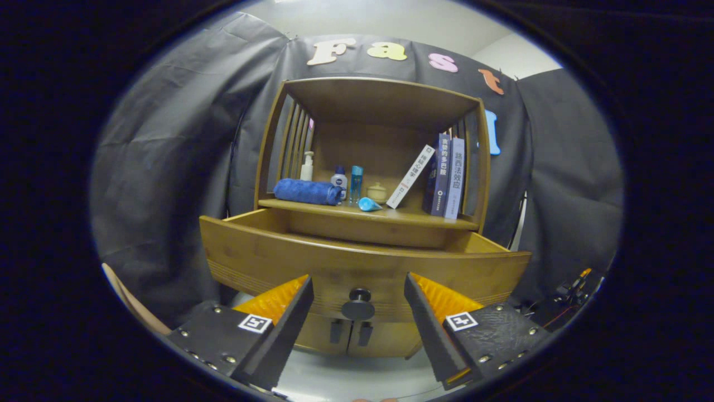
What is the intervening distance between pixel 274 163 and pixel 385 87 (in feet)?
1.85

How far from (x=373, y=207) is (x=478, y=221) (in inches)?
10.17

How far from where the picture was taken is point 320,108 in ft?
1.83

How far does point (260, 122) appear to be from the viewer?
2.154 feet

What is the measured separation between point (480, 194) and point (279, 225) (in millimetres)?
515

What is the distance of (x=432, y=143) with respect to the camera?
0.69 m

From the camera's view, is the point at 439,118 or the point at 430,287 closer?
the point at 430,287

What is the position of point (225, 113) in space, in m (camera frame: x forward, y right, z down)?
(0.519, -0.596, -0.477)

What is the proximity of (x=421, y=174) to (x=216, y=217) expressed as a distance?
0.89 metres

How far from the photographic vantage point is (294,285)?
12.0 centimetres

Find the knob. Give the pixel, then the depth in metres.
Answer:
[358, 304], 0.150 metres

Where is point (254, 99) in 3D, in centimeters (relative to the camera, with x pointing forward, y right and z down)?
(63.4, -53.4, -62.0)

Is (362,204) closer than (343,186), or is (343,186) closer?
(362,204)

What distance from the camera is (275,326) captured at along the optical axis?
0.07 meters

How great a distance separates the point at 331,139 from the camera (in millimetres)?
711

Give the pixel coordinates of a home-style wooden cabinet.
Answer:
(362, 234)

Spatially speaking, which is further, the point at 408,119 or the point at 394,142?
the point at 394,142

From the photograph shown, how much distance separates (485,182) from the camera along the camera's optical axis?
0.35m

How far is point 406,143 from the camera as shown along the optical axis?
2.292 feet

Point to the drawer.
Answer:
(357, 262)
